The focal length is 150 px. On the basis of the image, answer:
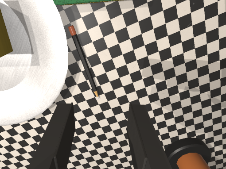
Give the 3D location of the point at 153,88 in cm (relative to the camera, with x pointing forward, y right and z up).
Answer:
(24.9, 6.4, -0.7)

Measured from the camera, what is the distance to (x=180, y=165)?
0.30m

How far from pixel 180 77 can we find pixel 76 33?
16.9 cm

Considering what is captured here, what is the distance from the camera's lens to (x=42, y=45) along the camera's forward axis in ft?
0.64

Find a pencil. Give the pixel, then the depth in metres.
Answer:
(82, 59), 0.210 metres

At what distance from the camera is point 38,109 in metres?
0.22

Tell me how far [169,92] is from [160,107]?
3.1cm

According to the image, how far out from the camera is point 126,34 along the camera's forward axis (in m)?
0.21

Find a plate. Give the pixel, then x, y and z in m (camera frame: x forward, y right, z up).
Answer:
[22, 69], at (0.211, -0.130, 0.021)

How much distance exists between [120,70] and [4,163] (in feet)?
1.03

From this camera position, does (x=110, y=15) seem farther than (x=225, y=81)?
No

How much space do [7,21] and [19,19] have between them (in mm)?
15

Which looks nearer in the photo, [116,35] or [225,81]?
[116,35]

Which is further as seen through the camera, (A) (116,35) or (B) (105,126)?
(B) (105,126)

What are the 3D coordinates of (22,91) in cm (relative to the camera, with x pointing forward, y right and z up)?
(22.1, -13.9, -1.1)

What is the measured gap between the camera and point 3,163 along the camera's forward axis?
297 mm

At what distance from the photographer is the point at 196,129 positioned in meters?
0.30

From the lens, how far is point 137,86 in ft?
0.81

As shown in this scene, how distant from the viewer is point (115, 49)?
0.22m
